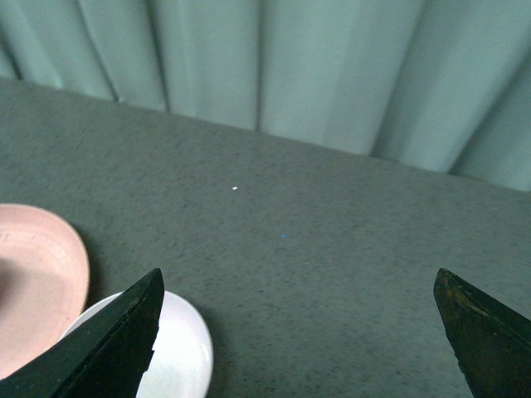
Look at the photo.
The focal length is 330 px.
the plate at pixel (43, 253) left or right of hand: left
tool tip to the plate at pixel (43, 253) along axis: 8 inches
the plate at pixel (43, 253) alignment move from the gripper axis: left 10 inches and down 6 inches
